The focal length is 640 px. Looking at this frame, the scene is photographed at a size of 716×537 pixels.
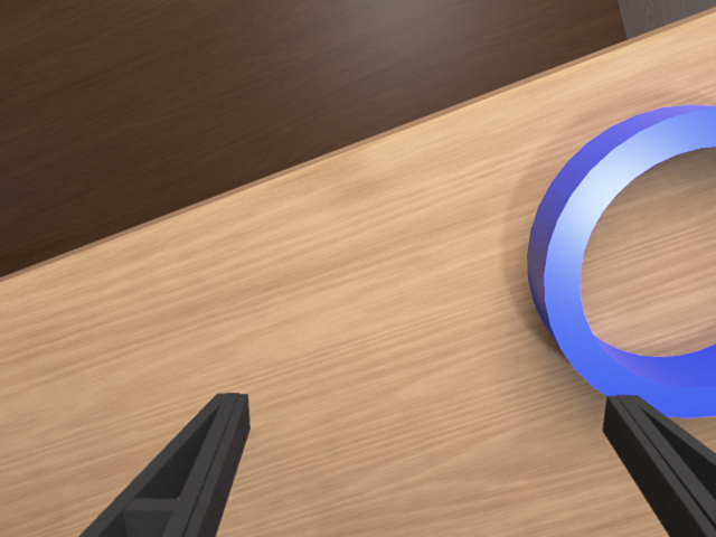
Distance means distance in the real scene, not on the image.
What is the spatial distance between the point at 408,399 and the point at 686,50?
0.15 meters

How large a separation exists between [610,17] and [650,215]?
87.2 centimetres

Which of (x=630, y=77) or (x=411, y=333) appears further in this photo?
(x=411, y=333)

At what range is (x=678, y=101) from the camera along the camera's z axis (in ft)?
0.67

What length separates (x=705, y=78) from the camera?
20.1cm

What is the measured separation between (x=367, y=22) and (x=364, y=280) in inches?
33.01

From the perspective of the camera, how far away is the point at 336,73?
3.257ft

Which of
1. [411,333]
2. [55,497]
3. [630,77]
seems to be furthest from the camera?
[55,497]

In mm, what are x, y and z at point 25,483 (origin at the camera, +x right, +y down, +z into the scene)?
(-130, 84, 250)

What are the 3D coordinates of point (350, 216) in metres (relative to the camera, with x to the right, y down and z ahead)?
(-0.002, -0.018, 0.217)

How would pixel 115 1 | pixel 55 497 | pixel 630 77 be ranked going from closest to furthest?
pixel 630 77
pixel 55 497
pixel 115 1

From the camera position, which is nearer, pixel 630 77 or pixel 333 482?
pixel 630 77

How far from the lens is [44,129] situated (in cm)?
103.3

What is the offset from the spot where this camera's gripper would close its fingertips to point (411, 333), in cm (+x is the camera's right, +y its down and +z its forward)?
(0.7, -0.1, 11.8)

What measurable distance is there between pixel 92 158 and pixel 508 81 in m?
0.68

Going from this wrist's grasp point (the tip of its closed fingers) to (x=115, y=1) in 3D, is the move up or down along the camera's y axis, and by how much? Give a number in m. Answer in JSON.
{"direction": "up", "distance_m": 0.433}

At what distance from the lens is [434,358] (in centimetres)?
23.0

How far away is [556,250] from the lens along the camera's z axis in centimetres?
19.3

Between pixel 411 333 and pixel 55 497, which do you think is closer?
pixel 411 333

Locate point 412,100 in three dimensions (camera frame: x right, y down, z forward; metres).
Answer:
(0.085, -0.264, 1.000)

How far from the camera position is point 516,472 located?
0.791ft

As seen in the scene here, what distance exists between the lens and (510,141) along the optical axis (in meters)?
0.21

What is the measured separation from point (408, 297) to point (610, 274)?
6.9cm

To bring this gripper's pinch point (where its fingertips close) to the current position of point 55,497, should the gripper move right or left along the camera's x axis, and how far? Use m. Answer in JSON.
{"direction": "left", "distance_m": 0.131}

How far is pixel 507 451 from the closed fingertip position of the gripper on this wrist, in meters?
0.14

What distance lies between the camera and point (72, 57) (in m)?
1.00

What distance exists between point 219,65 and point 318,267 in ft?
2.82
